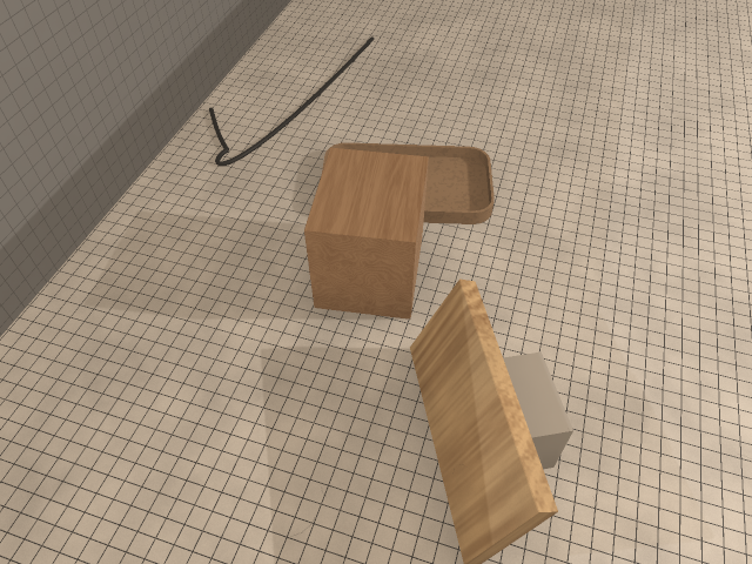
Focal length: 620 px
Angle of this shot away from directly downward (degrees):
40
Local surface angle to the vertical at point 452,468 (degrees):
23
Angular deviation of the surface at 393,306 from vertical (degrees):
0
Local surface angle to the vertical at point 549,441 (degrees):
0
